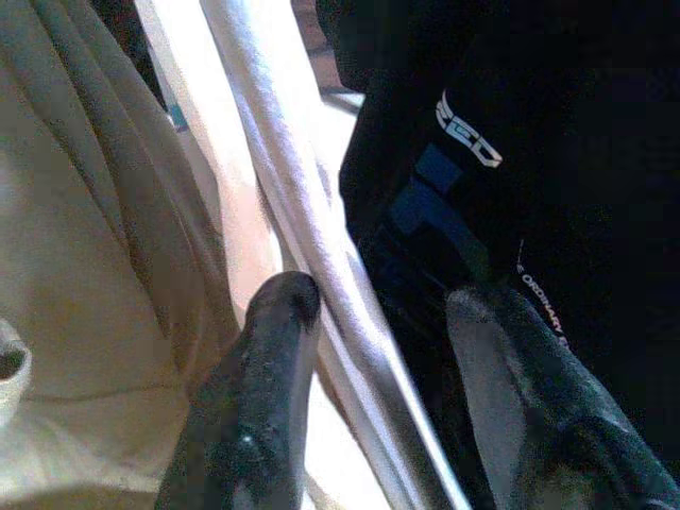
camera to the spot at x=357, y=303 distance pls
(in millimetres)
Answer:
103
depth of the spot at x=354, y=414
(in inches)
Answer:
4.6
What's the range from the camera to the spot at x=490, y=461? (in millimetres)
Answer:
78
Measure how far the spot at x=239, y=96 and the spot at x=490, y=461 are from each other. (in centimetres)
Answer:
8.7
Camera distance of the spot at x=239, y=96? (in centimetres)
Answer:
9.2
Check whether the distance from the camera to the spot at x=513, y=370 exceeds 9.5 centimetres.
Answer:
No.
